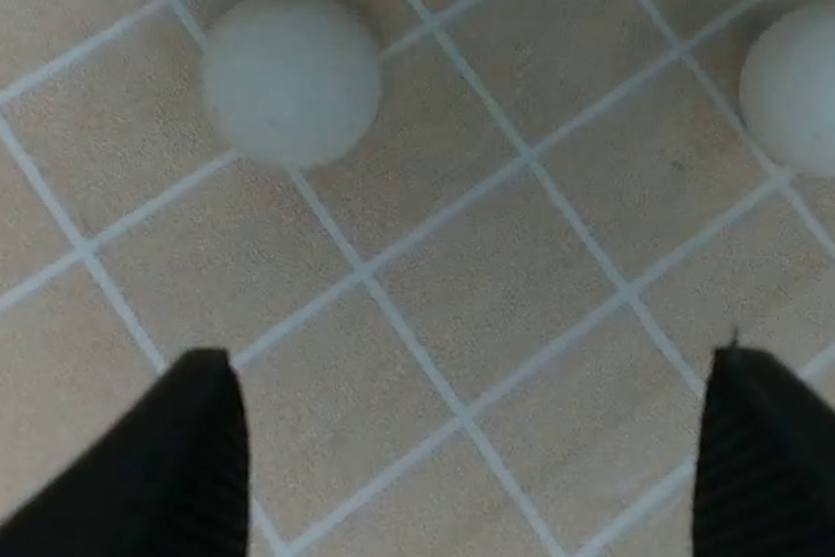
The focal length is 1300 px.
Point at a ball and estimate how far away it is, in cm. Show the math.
Location: (831, 80)
Edge pixels: (832, 6), (832, 177)
Span in the image = 177 - 6 = 171 px
Actual span ≈ 3.8 cm
Depth = focal length × actual span / span in the image = 1300 × 3.8 / 171 = 28.9 cm
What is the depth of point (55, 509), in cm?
8.7
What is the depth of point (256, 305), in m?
0.29
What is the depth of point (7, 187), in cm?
29.2
